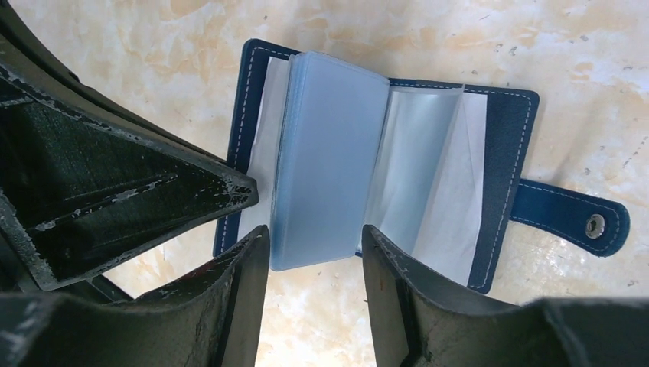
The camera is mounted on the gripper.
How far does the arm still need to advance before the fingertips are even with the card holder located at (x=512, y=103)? That'd be 0.050 m.
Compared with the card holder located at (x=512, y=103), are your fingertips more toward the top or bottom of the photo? The fingertips are closer to the bottom edge than the card holder located at (x=512, y=103).
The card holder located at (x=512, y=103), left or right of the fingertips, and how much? That's 0.094 m right.
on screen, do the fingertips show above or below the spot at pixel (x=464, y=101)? In the image, the fingertips are below the spot at pixel (x=464, y=101).
